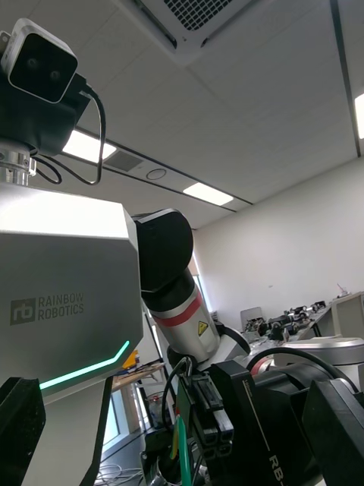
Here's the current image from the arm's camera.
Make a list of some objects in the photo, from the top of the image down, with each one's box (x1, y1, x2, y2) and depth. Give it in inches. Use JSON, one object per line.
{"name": "ceiling air conditioner", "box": [114, 0, 257, 65], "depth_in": 64.2}
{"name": "ceiling light panel", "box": [63, 130, 117, 163], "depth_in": 94.5}
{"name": "ceiling light panel", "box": [184, 182, 234, 206], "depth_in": 159.8}
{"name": "wooden table", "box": [111, 362, 175, 423], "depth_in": 111.9}

